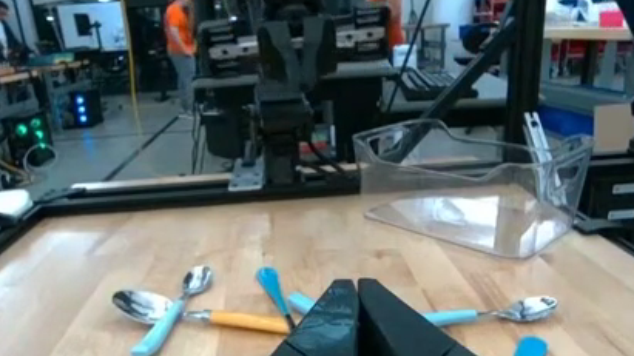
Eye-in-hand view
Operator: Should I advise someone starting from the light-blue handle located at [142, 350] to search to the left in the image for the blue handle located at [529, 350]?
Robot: no
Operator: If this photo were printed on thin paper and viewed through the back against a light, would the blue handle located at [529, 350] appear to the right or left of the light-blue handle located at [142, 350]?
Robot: left
